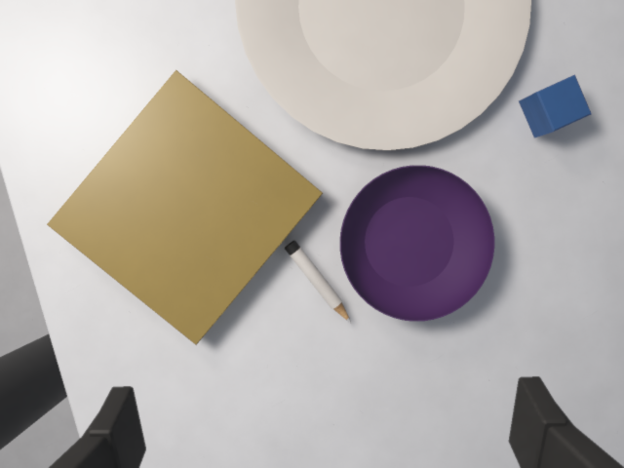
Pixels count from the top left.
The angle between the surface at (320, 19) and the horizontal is 0°.
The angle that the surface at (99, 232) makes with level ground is 0°.
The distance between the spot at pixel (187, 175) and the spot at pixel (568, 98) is 0.339m.
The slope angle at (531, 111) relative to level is 90°.
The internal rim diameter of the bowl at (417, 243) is 0.133m.
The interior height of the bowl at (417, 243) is 0.031m.
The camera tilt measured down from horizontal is 87°.
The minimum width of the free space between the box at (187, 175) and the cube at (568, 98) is 0.205m.
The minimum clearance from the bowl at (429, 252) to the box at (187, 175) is 0.027m.
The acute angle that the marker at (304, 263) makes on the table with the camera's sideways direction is 52°.
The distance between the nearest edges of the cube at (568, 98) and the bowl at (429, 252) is 0.086m.
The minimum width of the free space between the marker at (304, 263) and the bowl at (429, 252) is 0.025m.
